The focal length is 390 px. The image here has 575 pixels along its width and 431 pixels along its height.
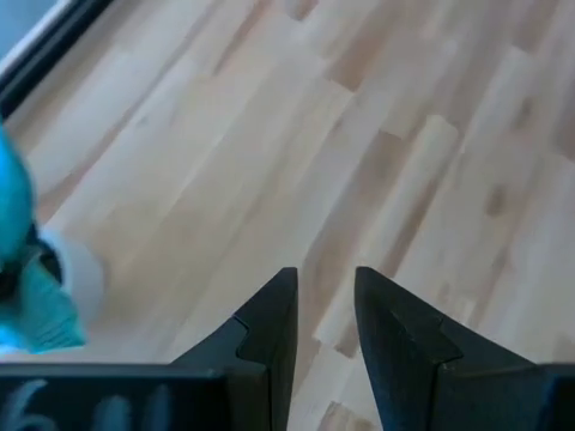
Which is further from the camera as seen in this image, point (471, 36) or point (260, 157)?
point (471, 36)

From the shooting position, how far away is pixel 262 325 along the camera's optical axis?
70 mm

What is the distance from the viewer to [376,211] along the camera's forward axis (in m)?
0.403

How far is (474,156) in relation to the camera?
0.431m

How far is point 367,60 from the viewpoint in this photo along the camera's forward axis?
44.4cm

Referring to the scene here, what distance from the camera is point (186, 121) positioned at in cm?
40.3

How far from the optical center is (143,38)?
419 millimetres

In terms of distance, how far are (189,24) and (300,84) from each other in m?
0.138

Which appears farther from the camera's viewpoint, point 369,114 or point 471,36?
point 471,36

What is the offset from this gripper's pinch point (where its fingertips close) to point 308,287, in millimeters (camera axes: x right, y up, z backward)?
(8, -51, -269)

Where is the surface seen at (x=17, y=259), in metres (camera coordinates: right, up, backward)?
(-0.149, -0.024, -0.214)

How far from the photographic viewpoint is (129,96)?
1.320 feet

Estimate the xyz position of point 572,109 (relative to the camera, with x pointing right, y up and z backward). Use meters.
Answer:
(0.346, 0.129, -0.461)

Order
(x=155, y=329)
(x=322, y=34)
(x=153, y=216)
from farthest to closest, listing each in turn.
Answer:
(x=322, y=34) > (x=153, y=216) > (x=155, y=329)

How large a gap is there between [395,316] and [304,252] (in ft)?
1.019

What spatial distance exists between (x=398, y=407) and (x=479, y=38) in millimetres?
515

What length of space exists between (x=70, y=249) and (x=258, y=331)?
0.301 metres

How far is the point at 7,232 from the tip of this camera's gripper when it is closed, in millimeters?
183

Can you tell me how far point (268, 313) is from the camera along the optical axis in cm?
7.6

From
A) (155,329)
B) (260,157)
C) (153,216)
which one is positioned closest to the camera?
(155,329)

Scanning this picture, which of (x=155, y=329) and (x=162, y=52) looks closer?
(x=155, y=329)

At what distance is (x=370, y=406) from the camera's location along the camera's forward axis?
14.11 inches

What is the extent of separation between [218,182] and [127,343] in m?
0.171

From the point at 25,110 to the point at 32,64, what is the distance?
0.152 feet

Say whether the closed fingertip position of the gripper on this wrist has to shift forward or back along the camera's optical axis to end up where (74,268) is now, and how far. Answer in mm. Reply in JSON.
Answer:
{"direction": "forward", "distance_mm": 192}

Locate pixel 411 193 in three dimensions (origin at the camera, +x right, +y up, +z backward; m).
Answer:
(0.133, 0.024, -0.412)

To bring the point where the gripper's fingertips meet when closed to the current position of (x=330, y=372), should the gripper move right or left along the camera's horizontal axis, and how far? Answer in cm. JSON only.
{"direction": "right", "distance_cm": 2.8}
